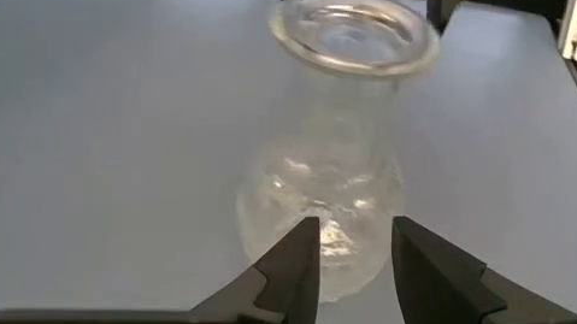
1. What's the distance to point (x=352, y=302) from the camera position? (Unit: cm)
19.2 centimetres
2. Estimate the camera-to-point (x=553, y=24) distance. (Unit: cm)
45.5 centimetres
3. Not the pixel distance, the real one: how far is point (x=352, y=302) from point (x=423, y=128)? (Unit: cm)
15.7 centimetres
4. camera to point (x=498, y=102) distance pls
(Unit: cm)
32.6 centimetres
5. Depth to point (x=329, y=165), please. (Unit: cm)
25.3 centimetres
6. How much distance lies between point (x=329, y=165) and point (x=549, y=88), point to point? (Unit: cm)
25.4 centimetres
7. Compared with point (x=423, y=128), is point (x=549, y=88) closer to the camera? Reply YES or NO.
NO
